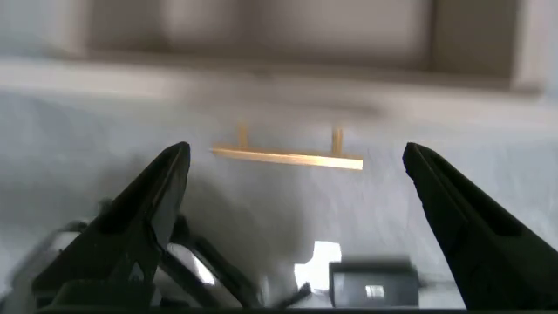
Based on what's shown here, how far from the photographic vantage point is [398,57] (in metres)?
0.342

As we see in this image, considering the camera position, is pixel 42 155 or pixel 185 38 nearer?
pixel 185 38

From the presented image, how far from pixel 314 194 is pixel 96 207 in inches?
22.80

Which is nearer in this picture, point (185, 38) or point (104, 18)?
point (104, 18)

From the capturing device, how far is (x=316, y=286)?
77.7cm

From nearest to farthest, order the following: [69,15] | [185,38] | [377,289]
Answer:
[69,15]
[185,38]
[377,289]

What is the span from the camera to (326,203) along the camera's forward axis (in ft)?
2.466

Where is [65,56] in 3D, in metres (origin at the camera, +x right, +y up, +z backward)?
(-0.161, 0.076, -0.215)

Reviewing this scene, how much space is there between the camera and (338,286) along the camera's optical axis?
700mm

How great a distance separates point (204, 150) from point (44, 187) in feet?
1.467

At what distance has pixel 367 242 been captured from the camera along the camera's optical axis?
761 millimetres

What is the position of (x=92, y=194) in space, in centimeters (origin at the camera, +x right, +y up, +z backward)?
(-49.1, -10.0, -75.2)

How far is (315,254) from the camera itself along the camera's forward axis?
76.5cm

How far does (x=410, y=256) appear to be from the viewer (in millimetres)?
760

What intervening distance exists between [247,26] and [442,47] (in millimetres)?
222

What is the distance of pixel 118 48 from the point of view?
268mm

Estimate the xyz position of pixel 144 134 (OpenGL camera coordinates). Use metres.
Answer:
(-0.344, 0.055, -0.733)

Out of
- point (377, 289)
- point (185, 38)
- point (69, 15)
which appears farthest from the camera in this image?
point (377, 289)

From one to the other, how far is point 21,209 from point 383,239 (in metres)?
0.984

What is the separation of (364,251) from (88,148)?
0.782m

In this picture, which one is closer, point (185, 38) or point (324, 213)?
point (185, 38)

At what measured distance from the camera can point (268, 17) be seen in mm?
353

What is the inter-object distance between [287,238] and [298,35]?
1.843 ft
